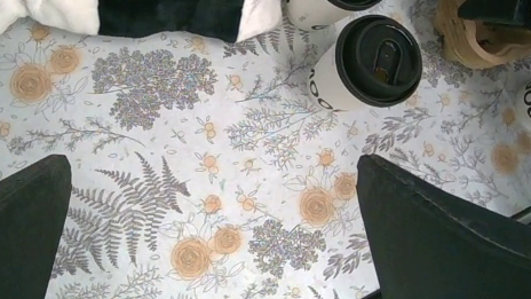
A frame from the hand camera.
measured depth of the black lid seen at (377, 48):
45.7 cm
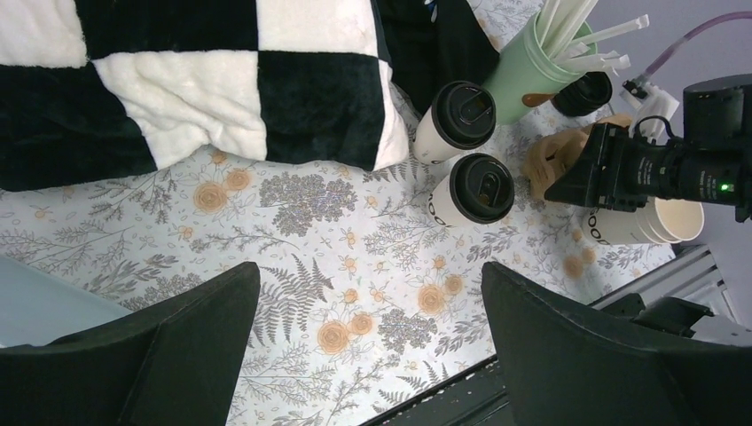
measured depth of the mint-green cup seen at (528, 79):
53.3 cm
